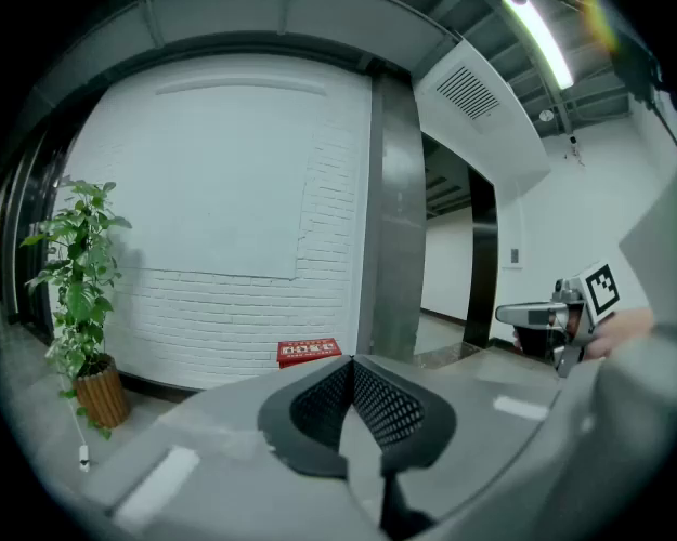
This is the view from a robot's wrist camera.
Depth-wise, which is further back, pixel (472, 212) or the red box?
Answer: Pixel (472, 212)
